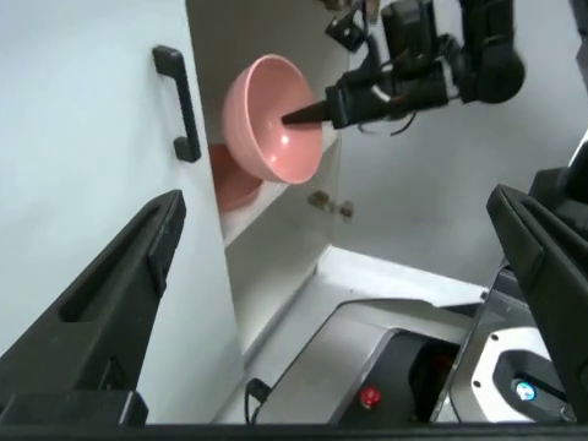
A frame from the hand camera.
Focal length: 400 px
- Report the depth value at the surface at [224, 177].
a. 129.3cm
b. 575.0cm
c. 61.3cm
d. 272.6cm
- c.
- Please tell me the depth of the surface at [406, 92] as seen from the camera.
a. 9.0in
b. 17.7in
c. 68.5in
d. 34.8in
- b.
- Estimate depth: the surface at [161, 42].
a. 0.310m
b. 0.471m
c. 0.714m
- a.
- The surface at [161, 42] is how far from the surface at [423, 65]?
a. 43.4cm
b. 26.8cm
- b.
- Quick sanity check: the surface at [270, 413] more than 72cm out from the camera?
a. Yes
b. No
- b.
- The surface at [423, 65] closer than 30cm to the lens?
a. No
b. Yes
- a.
